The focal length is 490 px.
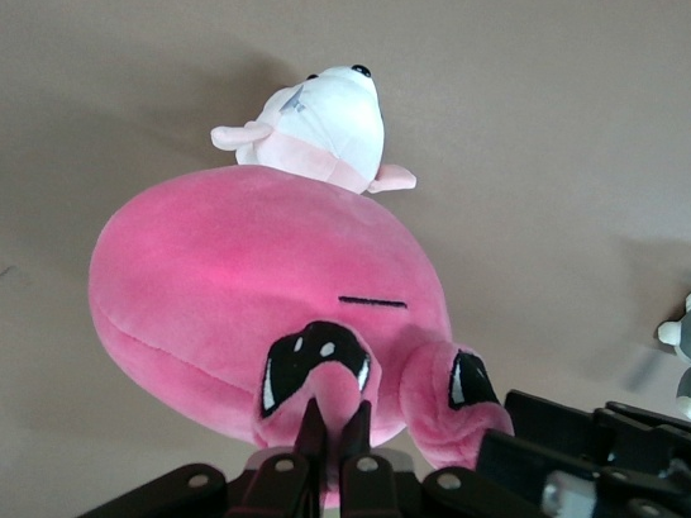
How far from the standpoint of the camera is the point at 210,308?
0.593 ft

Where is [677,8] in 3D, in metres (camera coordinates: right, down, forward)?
(0.420, -0.317, 0.598)

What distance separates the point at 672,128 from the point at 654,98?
6.1cm

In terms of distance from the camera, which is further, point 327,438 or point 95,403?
point 95,403

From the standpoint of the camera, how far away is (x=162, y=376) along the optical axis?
0.595 feet

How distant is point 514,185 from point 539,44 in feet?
0.546

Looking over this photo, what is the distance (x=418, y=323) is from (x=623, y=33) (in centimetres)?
58.8

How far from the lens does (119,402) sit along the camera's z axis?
561mm

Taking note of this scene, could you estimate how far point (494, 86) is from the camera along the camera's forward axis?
0.560m

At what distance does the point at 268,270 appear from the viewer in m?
0.185

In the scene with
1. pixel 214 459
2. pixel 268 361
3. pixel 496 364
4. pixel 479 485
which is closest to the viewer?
pixel 479 485

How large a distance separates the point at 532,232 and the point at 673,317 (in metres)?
0.380

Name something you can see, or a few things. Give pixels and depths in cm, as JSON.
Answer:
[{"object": "toy", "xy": [251, 281], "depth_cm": 18.4}]

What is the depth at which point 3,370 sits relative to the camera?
51.0cm

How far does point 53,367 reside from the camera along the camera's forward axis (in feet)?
1.724

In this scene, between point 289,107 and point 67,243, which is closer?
point 289,107

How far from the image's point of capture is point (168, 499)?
10.4 centimetres

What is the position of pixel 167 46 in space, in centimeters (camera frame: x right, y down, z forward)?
(-16.0, -19.2, 44.9)
